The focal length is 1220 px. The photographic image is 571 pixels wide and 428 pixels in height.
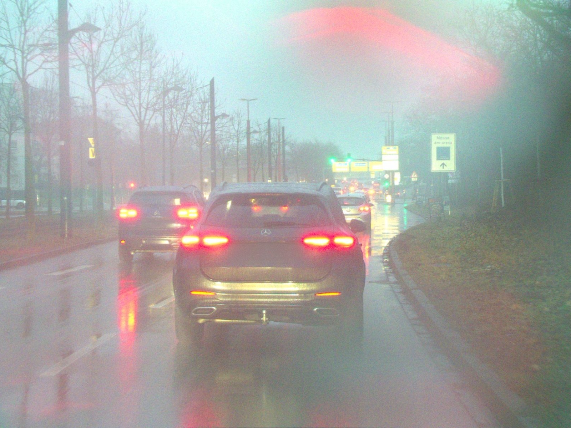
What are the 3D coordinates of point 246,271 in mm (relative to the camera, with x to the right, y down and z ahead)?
(-355, 515, 11011)

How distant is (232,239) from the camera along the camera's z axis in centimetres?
1103

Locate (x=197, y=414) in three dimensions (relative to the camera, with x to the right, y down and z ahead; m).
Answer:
(-0.78, 1.78, 10.90)

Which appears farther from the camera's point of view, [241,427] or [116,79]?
[116,79]

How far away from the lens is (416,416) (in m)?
10.9

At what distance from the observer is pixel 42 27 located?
31.3 m

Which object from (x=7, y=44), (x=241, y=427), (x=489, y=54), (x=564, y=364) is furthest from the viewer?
(x=489, y=54)

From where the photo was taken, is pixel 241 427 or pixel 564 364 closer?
pixel 564 364

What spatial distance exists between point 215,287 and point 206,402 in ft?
3.37

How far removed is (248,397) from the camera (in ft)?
35.8

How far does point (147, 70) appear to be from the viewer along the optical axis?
153 ft

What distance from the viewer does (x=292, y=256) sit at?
10983 millimetres

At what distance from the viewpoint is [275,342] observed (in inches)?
431

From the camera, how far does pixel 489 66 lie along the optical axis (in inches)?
2106

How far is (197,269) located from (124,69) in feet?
120

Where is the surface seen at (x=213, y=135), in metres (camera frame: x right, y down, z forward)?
(-0.65, -0.71, 11.08)

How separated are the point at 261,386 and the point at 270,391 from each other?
95 mm

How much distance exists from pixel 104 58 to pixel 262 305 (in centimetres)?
3667

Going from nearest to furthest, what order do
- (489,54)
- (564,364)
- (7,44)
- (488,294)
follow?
1. (564,364)
2. (488,294)
3. (7,44)
4. (489,54)

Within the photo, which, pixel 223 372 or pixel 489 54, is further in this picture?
pixel 489 54

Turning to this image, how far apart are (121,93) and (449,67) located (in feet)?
50.5

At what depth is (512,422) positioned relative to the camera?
7820 mm

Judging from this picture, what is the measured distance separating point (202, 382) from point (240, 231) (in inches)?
54.1
